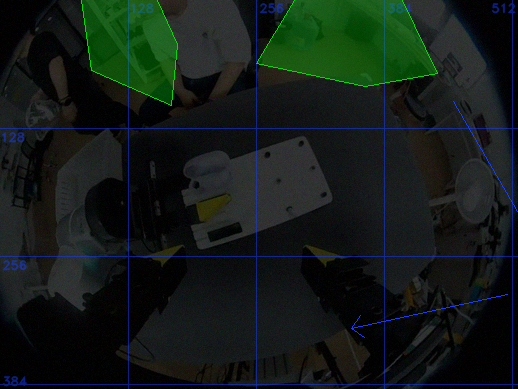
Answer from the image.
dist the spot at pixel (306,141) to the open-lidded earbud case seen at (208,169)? roughly 26.9cm
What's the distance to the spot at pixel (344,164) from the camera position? roughly 35.2cm
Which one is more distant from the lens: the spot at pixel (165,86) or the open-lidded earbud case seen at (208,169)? the spot at pixel (165,86)
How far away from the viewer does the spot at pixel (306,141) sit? roughly 36.0cm
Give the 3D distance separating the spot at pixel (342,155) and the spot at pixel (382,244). roughly 24.6cm
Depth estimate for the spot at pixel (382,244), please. roughly 30.8cm
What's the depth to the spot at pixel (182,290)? roughly 31.3cm
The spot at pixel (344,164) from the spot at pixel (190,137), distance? roughly 37.2cm
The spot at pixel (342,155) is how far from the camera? roughly 35.7cm
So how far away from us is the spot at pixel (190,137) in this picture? roughly 38.5cm
